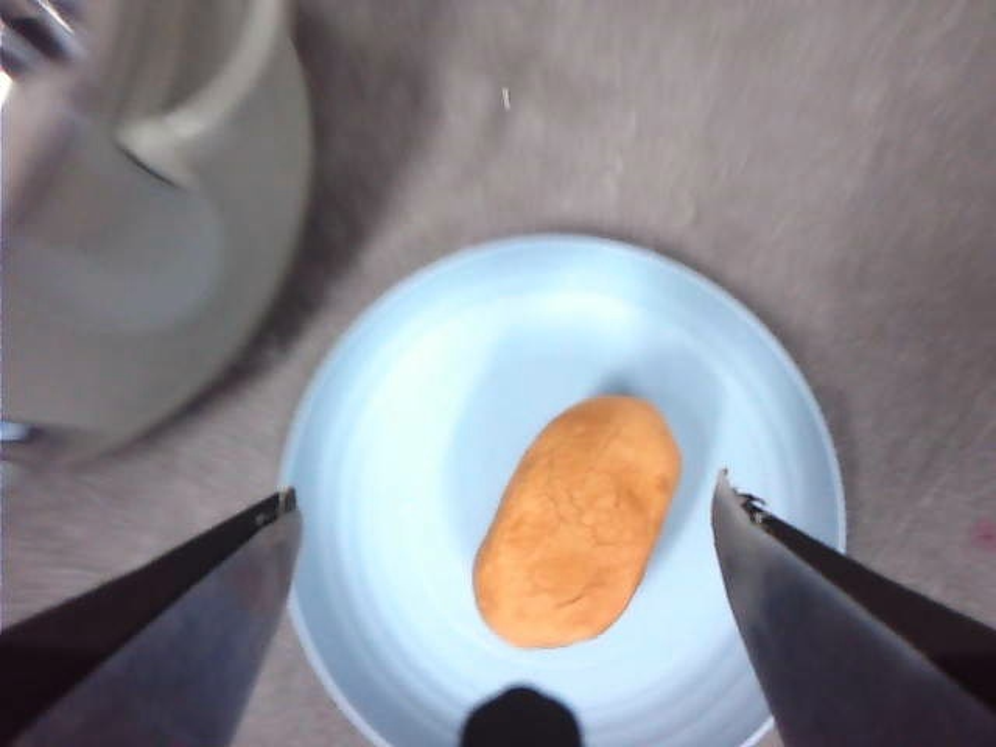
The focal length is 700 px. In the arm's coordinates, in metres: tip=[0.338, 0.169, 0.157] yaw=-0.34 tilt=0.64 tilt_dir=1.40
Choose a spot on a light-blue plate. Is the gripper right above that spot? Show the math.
Light-blue plate: pixel (420, 416)
Spot straight below the gripper: (540, 525)
Gap right in the picture ≈ -0.052 m
Gap up in the picture ≈ 0.044 m
Picture right, in the arm's axes = (cos(yaw), sin(yaw)) = (cos(-0.34), sin(-0.34)) = (0.943, -0.333)
Picture up, in the arm's axes = (-sin(yaw), cos(yaw)) = (0.333, 0.943)
Move = gap right × picture right + gap up × picture up = -0.052 × (0.943, -0.333) + 0.044 × (0.333, 0.943) = (-0.034, 0.059) m
Target = tip + move = (0.338, 0.169) + (-0.034, 0.059) = (0.304, 0.228) m
Length of the move = √((-0.034)² + 0.059²) = 0.068 m
Lined up (within 0.02 m)? 0.068 ≥ 0.02, so no
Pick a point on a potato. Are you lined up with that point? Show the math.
Potato: pixel (579, 520)
Spot straight below the gripper: (540, 525)
Gap right in the picture ≈ 0.012 m
Gap up in the picture ≈ 0.001 m
Picture right, in the arm's axes = (cos(yaw), sin(yaw)) = (cos(-0.34), sin(-0.34)) = (0.943, -0.333)
Picture up, in the arm's axes = (-sin(yaw), cos(yaw)) = (0.333, 0.943)
Move = gap right × picture right + gap up × picture up = 0.012 × (0.943, -0.333) + 0.001 × (0.333, 0.943) = (0.012, -0.003) m
Target = tip + move = (0.338, 0.169) + (0.012, -0.003) = (0.350, 0.166) m
Length of the move = √(0.012² + (-0.003)²) = 0.012 m
Lined up (within 0.02 m)? 0.012 < 0.02, so yes
